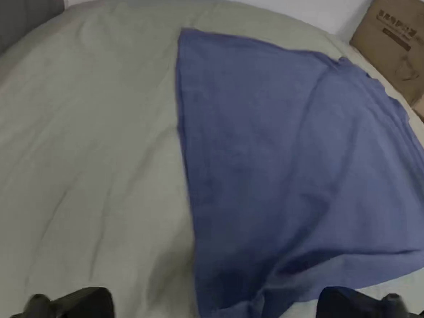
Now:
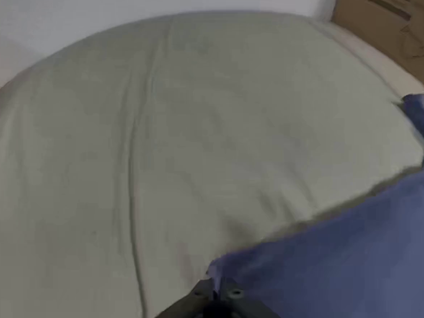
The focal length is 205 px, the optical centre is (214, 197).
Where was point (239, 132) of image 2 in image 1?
[242, 40]
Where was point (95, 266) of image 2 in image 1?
[152, 53]
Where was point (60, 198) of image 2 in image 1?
[138, 36]
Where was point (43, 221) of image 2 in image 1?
[123, 41]
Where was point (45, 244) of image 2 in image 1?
[121, 46]
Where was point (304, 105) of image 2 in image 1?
[285, 45]
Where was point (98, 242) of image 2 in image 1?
[157, 47]
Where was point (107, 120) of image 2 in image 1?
[172, 22]
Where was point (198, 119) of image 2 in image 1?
[223, 31]
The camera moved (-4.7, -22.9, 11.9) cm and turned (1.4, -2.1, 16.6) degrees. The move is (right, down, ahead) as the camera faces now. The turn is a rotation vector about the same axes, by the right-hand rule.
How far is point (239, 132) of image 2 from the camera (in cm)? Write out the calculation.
Same point in image 1: (242, 40)
Lens distortion: too large to triangulate
Depth by eye ≈ 20.1 cm
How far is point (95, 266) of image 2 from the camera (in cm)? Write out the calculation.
Same point in image 1: (152, 53)
Lens distortion: too large to triangulate
Depth by eye ≈ 13.7 cm
